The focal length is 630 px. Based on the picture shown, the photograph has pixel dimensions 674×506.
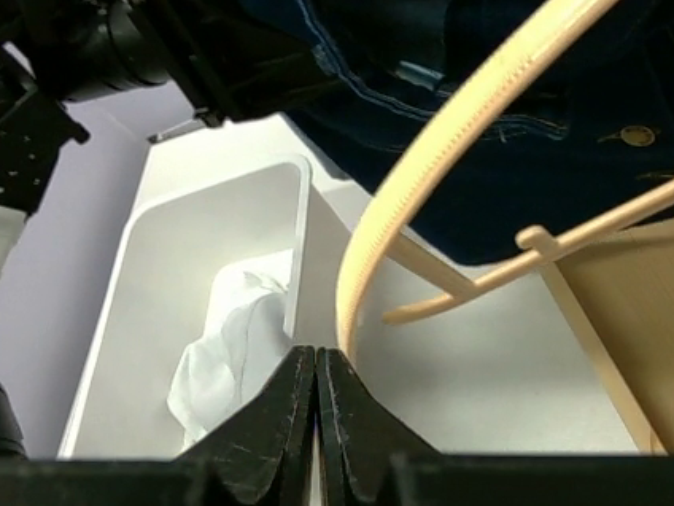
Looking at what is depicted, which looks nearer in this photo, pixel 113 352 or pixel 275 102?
pixel 275 102

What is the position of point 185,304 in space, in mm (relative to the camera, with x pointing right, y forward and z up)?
(-197, 803, -67)

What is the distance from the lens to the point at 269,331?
60.1cm

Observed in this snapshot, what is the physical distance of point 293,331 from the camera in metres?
0.542

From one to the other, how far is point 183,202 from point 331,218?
19.2 centimetres

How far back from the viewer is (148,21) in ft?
0.999

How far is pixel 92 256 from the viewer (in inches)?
41.94

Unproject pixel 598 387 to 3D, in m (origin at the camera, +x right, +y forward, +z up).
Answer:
(0.229, 0.551, -0.118)

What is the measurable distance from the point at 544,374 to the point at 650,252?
0.481 feet

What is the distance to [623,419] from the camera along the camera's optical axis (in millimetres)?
486

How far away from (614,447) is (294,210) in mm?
407

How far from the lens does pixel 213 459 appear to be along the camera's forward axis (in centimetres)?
7.9

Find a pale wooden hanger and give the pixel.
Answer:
[487, 118]

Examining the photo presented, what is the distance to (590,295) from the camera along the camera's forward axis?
58.5 centimetres

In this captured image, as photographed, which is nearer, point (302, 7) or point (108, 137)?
point (302, 7)

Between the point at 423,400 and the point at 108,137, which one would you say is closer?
the point at 423,400

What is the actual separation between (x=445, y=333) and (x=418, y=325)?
0.034m

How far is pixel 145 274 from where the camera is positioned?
29.70 inches
